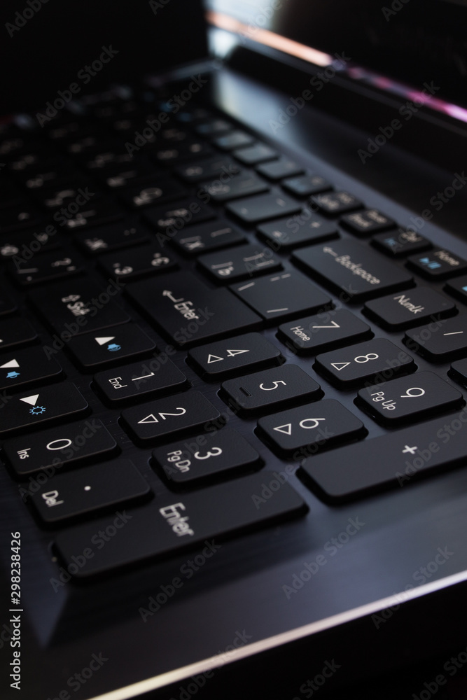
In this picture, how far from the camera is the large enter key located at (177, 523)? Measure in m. ~0.155 m
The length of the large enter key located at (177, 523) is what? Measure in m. ~0.031 m
